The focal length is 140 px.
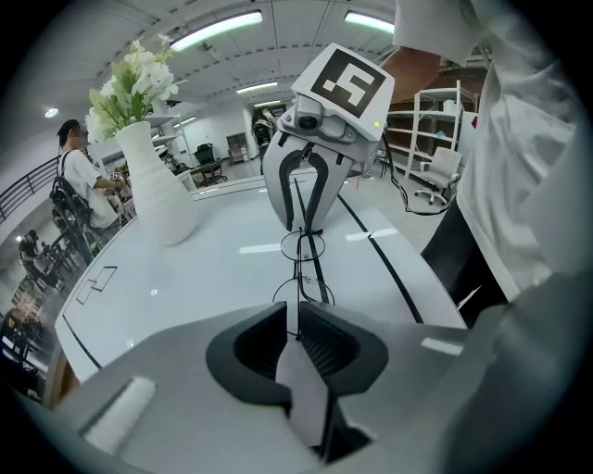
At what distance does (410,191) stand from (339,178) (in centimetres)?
307.0

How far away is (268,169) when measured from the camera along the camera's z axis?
14.6 cm

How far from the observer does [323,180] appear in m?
0.147

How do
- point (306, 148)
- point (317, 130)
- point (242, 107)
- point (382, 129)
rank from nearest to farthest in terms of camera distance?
point (382, 129) < point (317, 130) < point (306, 148) < point (242, 107)

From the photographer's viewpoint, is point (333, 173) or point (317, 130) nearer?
point (317, 130)

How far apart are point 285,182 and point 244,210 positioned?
171mm

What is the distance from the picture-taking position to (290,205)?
16.6 centimetres

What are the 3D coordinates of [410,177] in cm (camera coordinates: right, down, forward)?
(286.6, -139.5, 268.8)

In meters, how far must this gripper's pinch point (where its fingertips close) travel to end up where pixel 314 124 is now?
0.157

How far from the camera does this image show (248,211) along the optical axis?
28.9 centimetres

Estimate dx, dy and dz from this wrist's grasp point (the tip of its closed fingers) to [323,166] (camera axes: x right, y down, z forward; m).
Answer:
(0.025, -0.129, 0.034)

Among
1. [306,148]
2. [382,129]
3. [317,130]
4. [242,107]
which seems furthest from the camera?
[242,107]

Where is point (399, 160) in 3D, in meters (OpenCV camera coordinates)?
(3.011, -2.092, 3.134)

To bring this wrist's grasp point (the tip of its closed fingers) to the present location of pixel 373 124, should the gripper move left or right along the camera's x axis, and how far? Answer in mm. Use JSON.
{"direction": "right", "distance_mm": 65}

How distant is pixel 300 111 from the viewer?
101 mm

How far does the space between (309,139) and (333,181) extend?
52mm

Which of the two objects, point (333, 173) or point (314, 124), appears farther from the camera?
point (333, 173)

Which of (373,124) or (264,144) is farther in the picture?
(264,144)

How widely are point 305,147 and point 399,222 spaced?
1.932 m

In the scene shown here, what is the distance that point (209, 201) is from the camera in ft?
1.223

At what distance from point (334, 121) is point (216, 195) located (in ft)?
1.325

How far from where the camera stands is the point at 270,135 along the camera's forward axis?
2.159 metres

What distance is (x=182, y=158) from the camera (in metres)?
2.339

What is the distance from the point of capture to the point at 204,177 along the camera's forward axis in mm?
2684

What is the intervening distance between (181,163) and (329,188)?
355.3 centimetres

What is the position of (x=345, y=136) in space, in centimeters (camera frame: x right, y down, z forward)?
(5.2, -9.8, 11.9)
